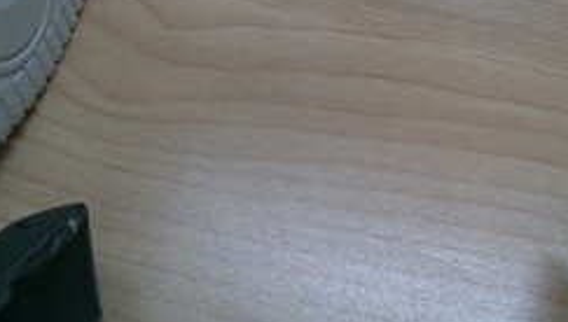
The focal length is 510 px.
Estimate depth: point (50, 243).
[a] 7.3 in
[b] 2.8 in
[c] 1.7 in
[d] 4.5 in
b
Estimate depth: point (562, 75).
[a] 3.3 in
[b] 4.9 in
b
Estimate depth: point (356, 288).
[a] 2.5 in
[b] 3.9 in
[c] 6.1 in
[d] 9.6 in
b
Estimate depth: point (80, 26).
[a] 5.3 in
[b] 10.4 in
a
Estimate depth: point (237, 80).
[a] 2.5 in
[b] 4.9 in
b
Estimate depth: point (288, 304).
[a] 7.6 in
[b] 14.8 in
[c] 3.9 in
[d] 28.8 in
c
